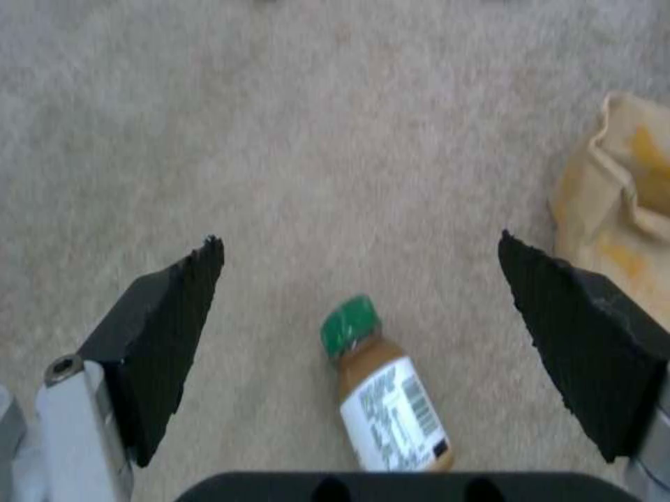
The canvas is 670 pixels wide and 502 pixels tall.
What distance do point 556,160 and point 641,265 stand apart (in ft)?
0.33

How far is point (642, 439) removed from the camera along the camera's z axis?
0.07 m

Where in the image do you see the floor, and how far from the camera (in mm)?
[314, 139], 327 mm

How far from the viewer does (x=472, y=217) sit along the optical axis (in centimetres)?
29.9

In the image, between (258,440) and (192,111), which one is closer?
(258,440)

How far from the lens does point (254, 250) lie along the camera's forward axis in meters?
0.29

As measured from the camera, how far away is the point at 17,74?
1.154ft

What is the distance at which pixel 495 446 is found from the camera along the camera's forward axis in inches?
9.29

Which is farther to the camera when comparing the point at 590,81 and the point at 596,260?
the point at 590,81

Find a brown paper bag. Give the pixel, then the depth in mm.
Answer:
(621, 209), 239 mm

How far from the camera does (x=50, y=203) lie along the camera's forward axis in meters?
0.30

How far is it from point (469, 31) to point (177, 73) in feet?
1.05

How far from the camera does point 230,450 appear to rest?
0.768 ft

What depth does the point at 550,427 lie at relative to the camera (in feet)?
0.79

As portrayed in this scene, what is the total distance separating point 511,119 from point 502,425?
0.22m

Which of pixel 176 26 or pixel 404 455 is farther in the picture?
pixel 176 26

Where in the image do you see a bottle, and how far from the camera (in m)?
[387,393], 0.197 m

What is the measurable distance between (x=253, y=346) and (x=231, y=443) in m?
0.05

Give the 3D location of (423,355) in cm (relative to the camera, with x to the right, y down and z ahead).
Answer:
(6.7, 5.8, 25.7)

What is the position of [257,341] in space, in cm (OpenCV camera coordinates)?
(-5.9, 5.0, 26.1)
